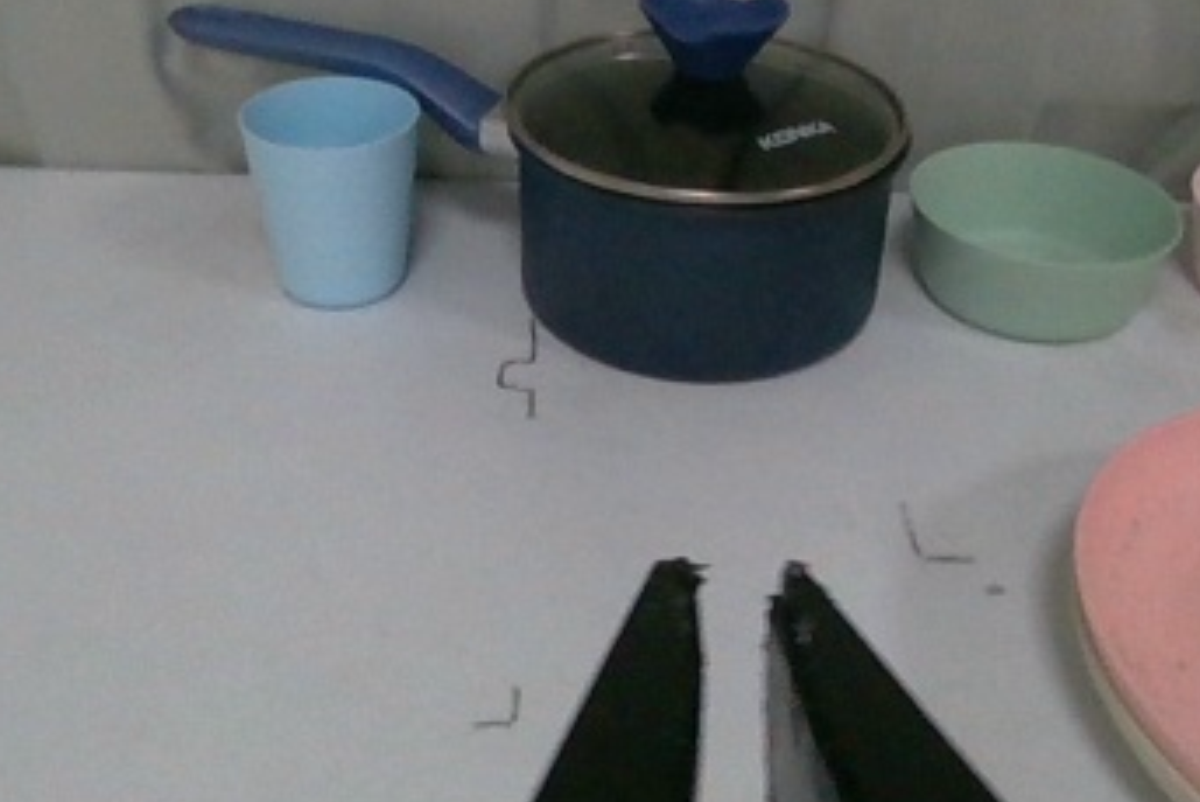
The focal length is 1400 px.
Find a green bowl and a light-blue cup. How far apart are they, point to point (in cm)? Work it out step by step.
Green bowl: pixel (1009, 260), depth ≈ 58.4 cm
Light-blue cup: pixel (323, 138), depth ≈ 63.1 cm
Difference across the image ≈ 30.0 cm
Depth difference = 63.1 - 58.4 = 4.7 cm
Distance = √(difference across the image² + depth difference²) = √(30.0² + 4.7²) = 30.4 cm
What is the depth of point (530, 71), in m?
0.628
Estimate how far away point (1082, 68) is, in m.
0.669
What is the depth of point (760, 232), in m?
0.534
